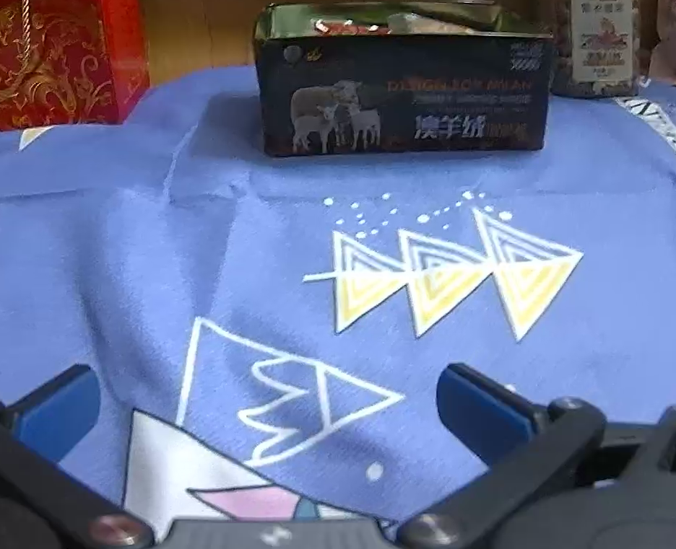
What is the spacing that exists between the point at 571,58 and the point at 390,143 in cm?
22.1

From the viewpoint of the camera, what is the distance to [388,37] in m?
0.310

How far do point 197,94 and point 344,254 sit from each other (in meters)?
0.247

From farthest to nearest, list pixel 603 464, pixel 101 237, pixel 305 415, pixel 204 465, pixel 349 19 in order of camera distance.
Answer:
pixel 349 19
pixel 101 237
pixel 305 415
pixel 204 465
pixel 603 464

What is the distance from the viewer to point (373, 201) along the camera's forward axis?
31.2 centimetres

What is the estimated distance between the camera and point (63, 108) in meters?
0.398

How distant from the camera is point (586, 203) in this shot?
0.307 metres

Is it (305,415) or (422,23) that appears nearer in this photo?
(305,415)

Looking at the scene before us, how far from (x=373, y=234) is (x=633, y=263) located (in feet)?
0.487

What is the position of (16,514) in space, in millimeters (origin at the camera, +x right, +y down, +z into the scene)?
(-38, 30, 53)

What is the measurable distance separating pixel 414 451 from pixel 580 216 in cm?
18.5

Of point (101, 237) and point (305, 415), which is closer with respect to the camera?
point (305, 415)

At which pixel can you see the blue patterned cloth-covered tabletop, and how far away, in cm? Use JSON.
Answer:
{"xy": [45, 283], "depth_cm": 25.9}

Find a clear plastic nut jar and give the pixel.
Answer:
(588, 16)

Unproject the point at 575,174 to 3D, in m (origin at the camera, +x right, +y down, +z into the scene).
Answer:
(0.161, -0.064, 0.332)

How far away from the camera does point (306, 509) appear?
7.00 inches

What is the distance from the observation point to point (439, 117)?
1.136 feet

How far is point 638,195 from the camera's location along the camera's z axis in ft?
1.012

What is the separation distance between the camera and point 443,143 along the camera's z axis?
1.177ft
